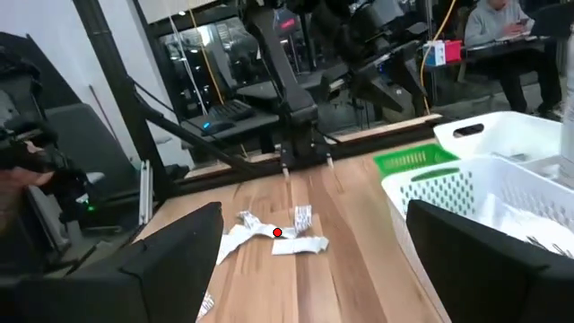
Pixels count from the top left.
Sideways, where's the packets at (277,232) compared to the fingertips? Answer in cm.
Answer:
4 cm to the left
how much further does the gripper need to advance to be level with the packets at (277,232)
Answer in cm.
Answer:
30 cm
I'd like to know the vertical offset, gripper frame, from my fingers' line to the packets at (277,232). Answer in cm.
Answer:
22 cm down
